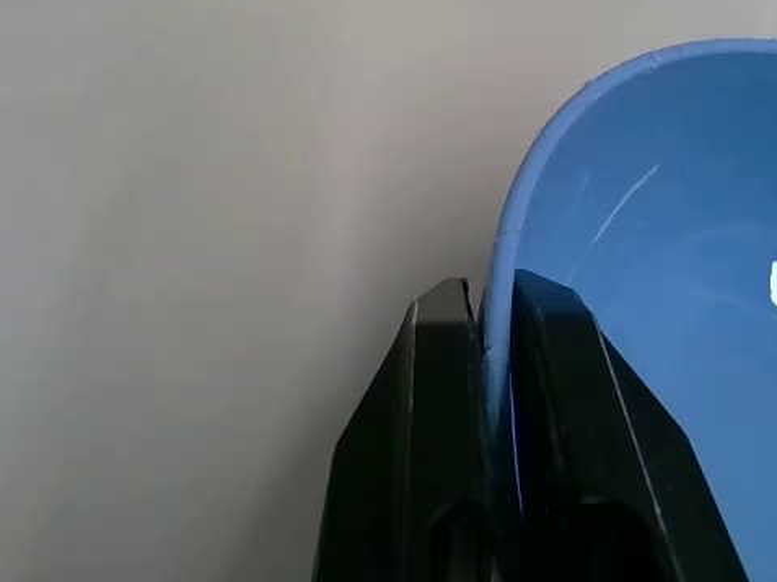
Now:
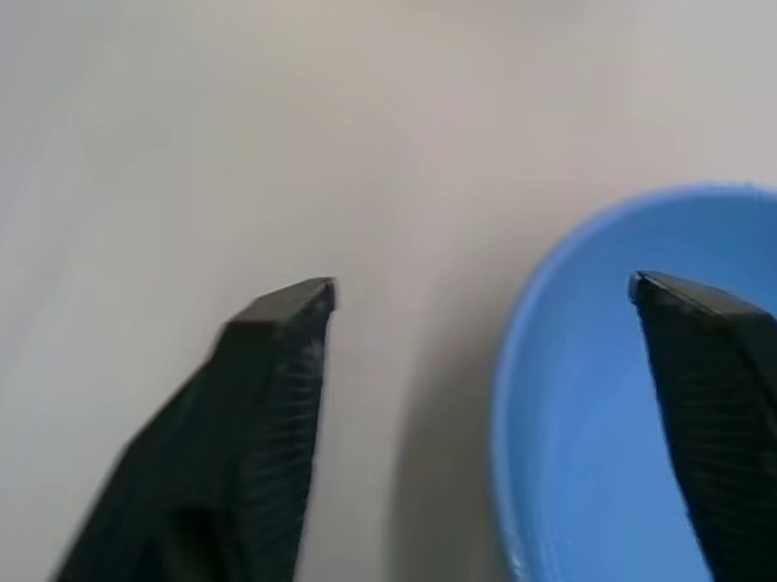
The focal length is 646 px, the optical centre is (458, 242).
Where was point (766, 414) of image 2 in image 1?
on the gripper
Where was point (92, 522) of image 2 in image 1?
on the gripper
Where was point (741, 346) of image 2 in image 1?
on the gripper
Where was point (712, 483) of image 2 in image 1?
on the gripper
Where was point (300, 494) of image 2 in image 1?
on the gripper
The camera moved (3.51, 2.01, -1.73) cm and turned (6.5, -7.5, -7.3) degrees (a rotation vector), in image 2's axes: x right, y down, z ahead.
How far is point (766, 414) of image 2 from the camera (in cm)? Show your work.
Same point in image 1: it moves with the camera, so can't triangulate
Depth by eye ≈ 6.4 cm
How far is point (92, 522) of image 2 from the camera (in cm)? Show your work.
Same point in image 1: it moves with the camera, so can't triangulate
Depth by eye ≈ 6.2 cm
